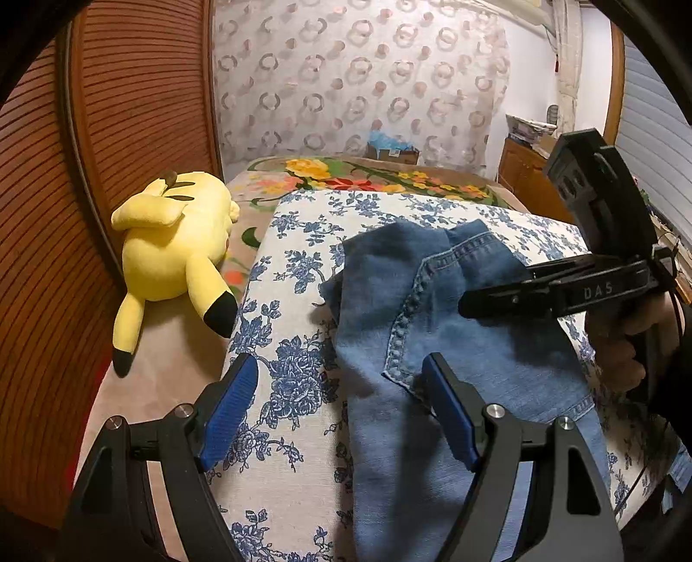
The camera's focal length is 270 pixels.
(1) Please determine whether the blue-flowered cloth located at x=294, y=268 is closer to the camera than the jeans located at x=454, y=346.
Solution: no
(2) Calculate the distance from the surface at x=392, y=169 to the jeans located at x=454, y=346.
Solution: 124.0 cm
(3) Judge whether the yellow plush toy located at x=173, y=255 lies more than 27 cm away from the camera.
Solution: yes
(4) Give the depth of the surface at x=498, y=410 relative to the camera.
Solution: 6.9 cm
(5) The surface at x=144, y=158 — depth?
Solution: 51.7 cm
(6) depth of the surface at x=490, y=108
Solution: 143.5 cm
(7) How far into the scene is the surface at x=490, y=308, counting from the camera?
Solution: 14.3 cm
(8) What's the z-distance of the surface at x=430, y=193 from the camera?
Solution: 104.1 cm
